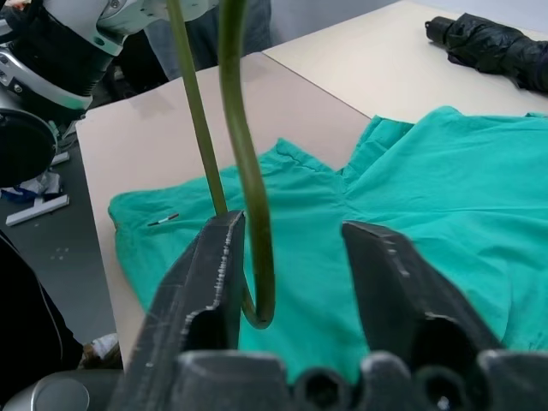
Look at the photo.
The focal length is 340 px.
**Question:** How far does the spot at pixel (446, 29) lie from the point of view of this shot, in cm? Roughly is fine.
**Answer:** 56 cm

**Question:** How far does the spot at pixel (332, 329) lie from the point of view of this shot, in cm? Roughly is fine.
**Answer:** 24 cm

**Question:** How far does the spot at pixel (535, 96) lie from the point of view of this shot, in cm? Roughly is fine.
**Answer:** 45 cm

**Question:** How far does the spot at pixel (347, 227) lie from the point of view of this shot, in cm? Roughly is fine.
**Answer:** 9 cm

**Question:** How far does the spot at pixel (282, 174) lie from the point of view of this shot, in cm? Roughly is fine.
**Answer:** 41 cm

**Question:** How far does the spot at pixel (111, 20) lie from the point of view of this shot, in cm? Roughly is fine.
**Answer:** 23 cm

